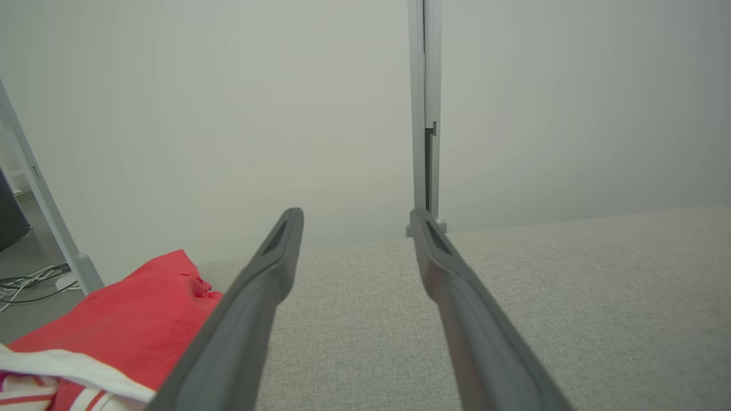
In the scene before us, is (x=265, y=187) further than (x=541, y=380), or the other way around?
(x=265, y=187)

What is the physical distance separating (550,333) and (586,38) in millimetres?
675

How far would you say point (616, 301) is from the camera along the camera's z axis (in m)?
0.283

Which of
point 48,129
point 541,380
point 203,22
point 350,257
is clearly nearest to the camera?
point 541,380

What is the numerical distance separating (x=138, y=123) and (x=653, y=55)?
1.225m

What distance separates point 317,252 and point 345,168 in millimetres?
296

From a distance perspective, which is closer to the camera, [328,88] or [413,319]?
[413,319]

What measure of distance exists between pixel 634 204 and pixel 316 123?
0.895 meters

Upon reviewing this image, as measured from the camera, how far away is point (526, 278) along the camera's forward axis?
1.082ft

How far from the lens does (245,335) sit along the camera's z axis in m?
0.063

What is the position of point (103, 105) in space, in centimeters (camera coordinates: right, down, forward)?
(-62.1, -22.5, 64.7)

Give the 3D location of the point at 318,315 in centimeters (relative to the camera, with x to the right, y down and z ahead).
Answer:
(-5.0, 13.1, 31.5)

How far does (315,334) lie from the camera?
0.291m

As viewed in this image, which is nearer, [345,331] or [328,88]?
[345,331]

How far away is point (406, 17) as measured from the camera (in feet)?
1.932

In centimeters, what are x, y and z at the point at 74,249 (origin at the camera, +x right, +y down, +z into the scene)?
(-85.9, 14.8, 80.1)

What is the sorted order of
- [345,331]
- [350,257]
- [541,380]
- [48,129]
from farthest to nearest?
[48,129]
[350,257]
[345,331]
[541,380]

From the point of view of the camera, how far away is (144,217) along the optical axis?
0.760 meters

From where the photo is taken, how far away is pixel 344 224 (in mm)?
776

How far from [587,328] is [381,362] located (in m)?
0.197

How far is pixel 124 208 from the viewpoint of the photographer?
0.749m

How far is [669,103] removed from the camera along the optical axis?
0.647 m

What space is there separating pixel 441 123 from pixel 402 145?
0.346 ft
